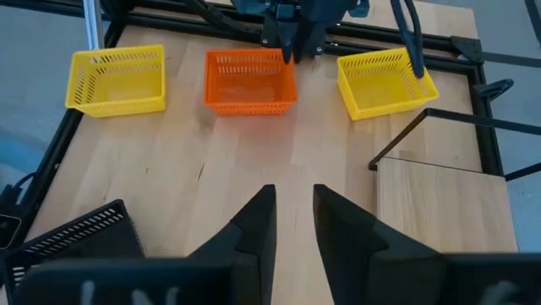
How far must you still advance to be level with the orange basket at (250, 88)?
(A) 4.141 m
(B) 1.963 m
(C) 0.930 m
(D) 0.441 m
D
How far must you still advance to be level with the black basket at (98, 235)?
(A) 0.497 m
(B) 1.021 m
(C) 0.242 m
C
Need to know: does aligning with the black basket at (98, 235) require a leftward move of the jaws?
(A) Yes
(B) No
A
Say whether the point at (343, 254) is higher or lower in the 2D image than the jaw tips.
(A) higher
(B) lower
B
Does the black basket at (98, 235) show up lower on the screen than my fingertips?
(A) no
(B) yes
B
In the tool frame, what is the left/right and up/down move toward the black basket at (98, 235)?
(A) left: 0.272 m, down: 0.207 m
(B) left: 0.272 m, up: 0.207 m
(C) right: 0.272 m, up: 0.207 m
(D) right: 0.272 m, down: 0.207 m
A
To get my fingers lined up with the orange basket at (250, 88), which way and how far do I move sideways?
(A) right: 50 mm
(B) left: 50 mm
B
